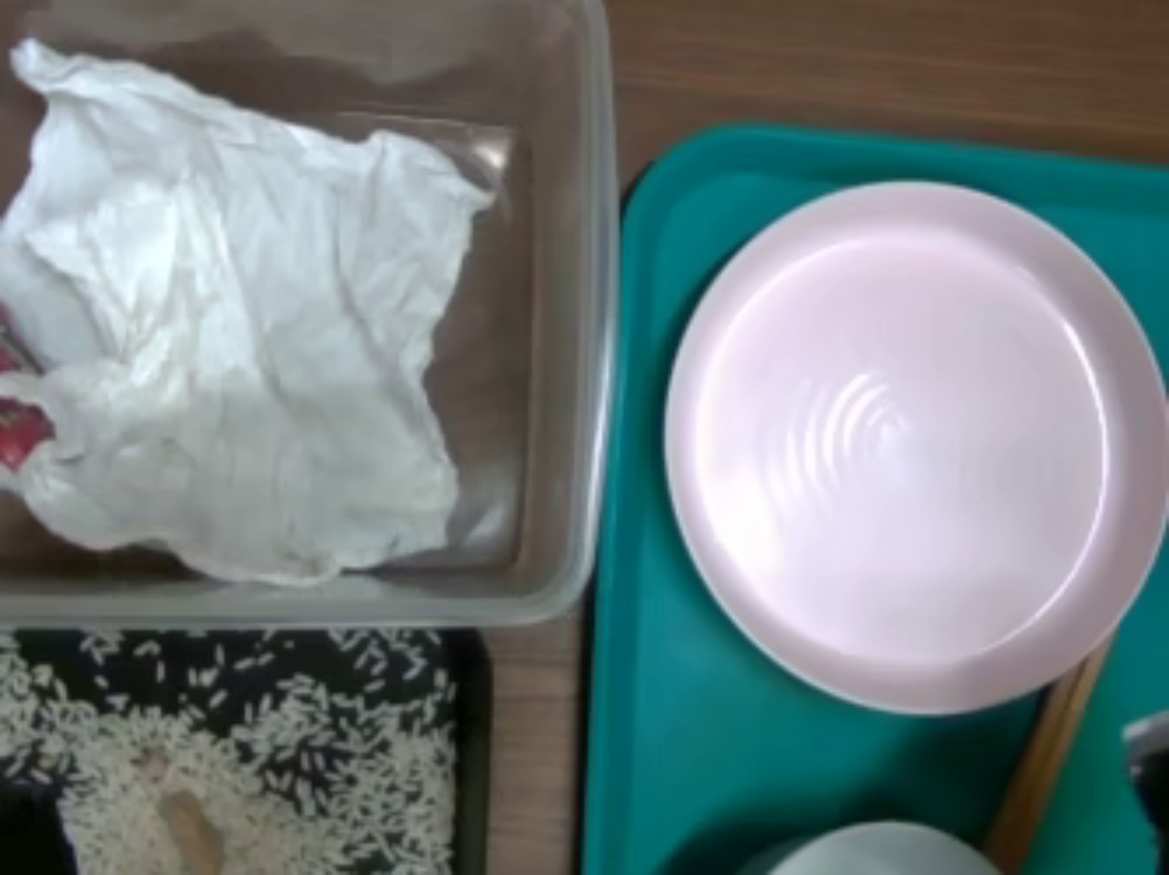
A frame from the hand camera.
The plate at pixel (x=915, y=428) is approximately 18.6 cm in width.
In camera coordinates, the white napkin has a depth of 37.4 cm.
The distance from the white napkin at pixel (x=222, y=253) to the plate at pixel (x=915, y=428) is 25.0 cm.
